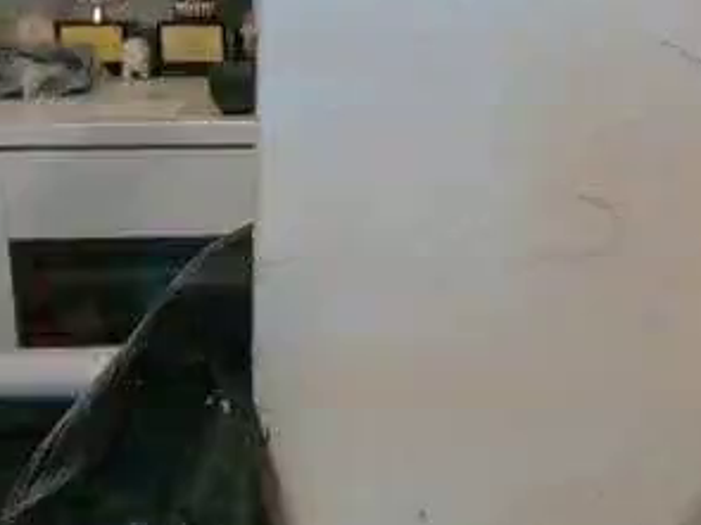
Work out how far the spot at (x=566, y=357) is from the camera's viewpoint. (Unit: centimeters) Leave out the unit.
7.8
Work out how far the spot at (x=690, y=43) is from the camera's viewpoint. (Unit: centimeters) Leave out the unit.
6.9
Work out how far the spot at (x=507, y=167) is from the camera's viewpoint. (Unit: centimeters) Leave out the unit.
7.3
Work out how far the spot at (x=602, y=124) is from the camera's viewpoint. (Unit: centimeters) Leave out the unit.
7.2
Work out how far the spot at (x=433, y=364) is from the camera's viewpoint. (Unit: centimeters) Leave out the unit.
7.8
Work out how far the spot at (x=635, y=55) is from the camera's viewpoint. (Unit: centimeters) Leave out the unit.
7.0
